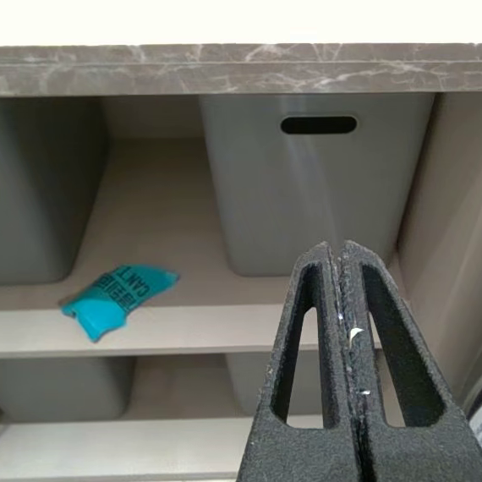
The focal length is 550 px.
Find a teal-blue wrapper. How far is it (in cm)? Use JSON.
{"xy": [134, 282], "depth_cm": 74.0}
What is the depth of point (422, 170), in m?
0.654
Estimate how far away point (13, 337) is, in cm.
69.9
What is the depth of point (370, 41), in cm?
36.1
